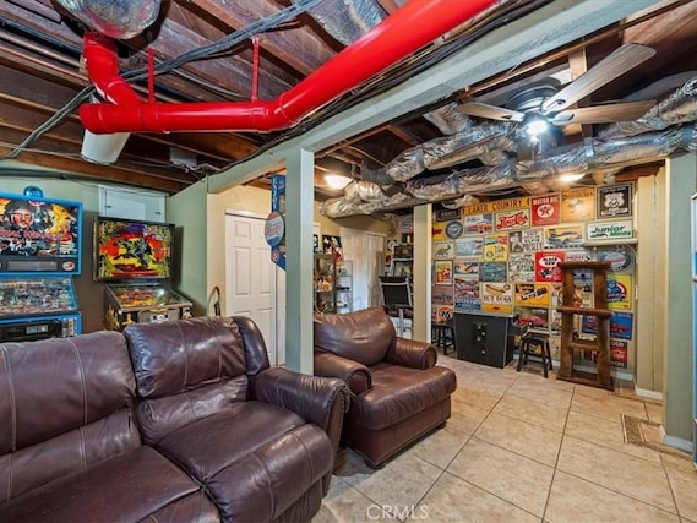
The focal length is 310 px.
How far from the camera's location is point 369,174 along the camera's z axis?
3.45 m

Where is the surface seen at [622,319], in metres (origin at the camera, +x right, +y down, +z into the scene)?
(3.39, 0.71, 3.95)

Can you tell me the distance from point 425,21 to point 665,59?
6.18 ft

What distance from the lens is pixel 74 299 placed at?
244 cm

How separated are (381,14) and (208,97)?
129 cm

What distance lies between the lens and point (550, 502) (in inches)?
73.1

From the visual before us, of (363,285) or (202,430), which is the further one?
(363,285)

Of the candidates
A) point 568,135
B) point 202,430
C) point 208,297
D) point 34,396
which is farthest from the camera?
point 208,297

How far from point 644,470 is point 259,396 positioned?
8.73 ft

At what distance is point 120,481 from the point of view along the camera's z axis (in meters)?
1.18

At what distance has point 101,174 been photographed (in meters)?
3.16

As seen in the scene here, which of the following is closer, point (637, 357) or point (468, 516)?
point (468, 516)

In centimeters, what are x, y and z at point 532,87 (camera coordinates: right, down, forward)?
(116, -110, 199)

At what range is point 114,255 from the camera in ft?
9.62

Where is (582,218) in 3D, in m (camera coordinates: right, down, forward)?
(3.09, -0.57, 4.20)

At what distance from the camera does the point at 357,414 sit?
6.92 feet

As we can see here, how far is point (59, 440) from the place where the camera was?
1320 millimetres

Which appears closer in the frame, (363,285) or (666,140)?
(666,140)

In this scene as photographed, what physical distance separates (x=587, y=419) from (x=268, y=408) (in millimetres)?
2911

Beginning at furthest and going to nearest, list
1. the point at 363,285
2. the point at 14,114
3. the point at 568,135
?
the point at 363,285
the point at 568,135
the point at 14,114

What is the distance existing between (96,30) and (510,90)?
2280mm

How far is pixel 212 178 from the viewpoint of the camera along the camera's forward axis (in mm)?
3264

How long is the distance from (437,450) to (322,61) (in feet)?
9.06
